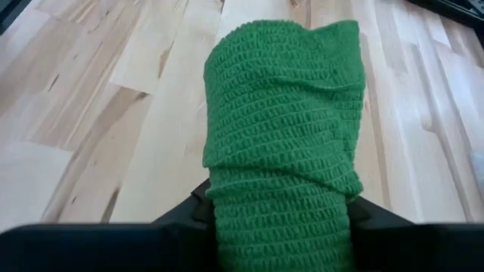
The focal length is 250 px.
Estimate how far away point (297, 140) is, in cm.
6.3
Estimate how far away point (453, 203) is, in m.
0.296
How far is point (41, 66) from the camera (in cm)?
21.9
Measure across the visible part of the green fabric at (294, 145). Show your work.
True size ~ 4.3 cm
Opposite edges: (206, 145), (355, 146)
Size in pixels = sqrt((355 - 206)**2 + (146 - 145)**2) = 149 px
